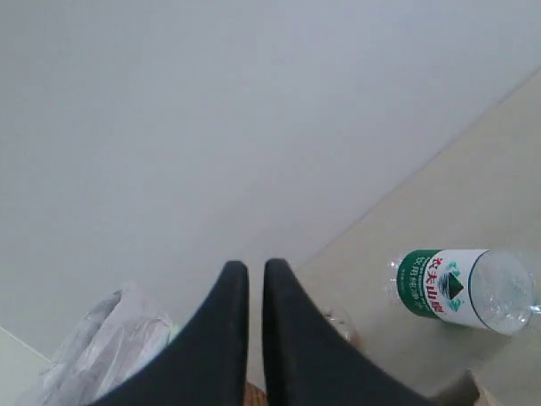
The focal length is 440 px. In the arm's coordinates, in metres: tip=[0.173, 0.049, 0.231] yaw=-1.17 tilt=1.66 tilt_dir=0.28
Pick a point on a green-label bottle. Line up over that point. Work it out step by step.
Green-label bottle: at (461, 290)
Where the gripper would land: below the image
Offset right in the image ≈ 0.026 m
Offset up in the image ≈ 0.208 m
Image right, in the arm's axes = (cos(yaw), sin(yaw)) = (cos(-1.17), sin(-1.17)) = (0.390, -0.921)
Image up, in the arm's axes = (-sin(yaw), cos(yaw)) = (0.921, 0.390)
Move = offset right · image right + offset up · image up = 0.026 · (0.390, -0.921) + 0.208 · (0.921, 0.390) = (0.202, 0.057) m
New position = tip + move = (0.173, 0.049) + (0.202, 0.057) = (0.375, 0.106) m
Distance to move = √(0.202² + 0.057²) = 0.210 m
Lined up to begin with (within 0.02 m)? 0.210 ≥ 0.02, so no
